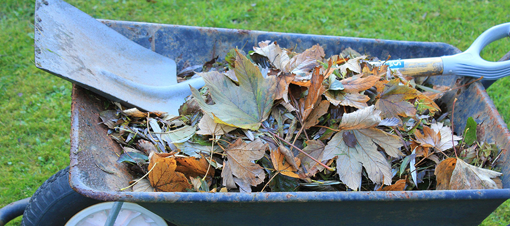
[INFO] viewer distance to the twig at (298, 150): 705 mm
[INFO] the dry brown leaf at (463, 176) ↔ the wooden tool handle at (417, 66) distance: 301 mm
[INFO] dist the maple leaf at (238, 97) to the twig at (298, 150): 149 mm
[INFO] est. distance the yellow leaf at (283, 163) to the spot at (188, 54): 463 mm
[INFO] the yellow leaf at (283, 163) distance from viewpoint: 698 mm
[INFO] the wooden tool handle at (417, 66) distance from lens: 906 mm
